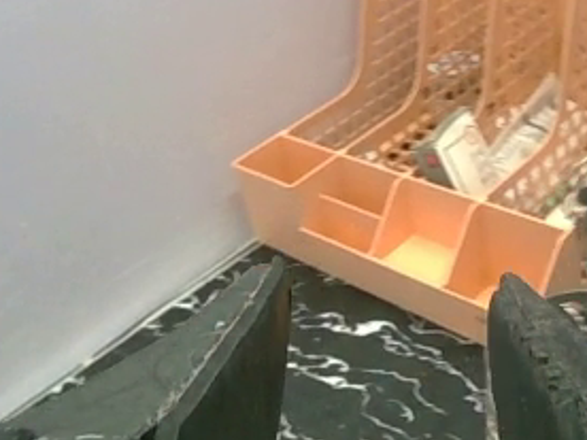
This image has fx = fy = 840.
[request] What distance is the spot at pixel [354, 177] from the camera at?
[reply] 75.2 cm
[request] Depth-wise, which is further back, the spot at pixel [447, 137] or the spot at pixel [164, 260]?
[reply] the spot at pixel [164, 260]
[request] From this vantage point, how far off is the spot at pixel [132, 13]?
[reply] 70.5 cm
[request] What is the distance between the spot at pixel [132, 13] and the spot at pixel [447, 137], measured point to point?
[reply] 28.1 cm
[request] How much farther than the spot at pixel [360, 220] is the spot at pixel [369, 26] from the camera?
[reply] 11.5 cm
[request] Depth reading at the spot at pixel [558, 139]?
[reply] 71.5 cm
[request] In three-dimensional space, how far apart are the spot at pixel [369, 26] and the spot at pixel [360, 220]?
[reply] 23.1 cm
